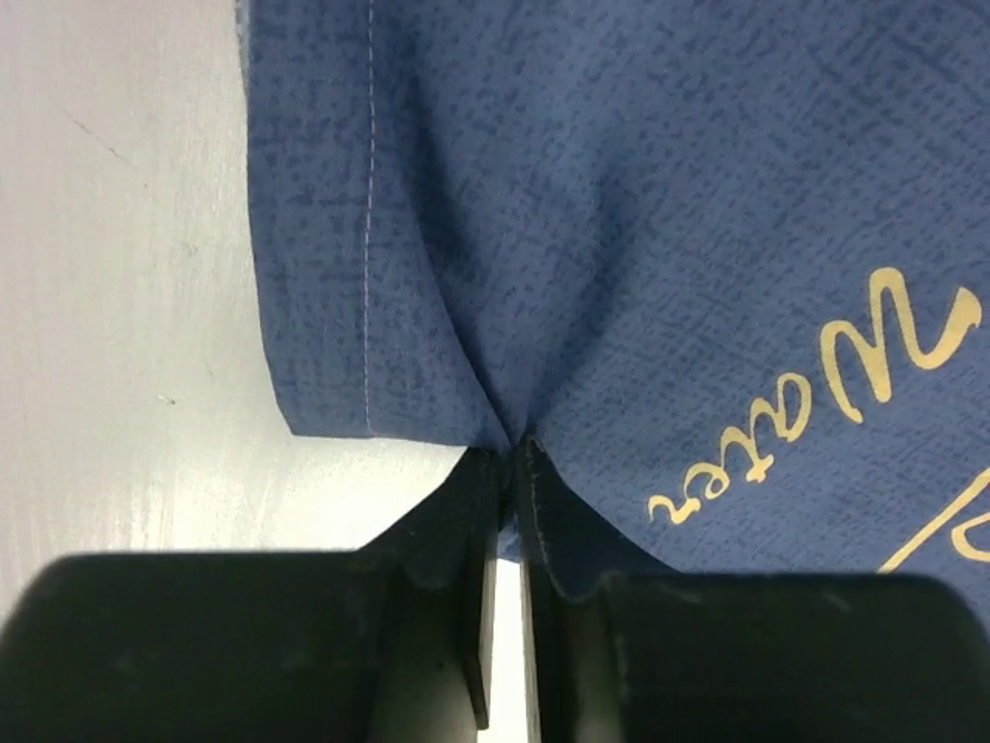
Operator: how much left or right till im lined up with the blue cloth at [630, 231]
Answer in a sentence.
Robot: Relative to the jaws, the side-to-side position of the blue cloth at [630, 231] is 0.023 metres right.
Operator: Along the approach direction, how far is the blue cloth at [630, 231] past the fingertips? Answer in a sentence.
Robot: Along where the gripper points, the separation between its tips and the blue cloth at [630, 231] is 0.014 metres.
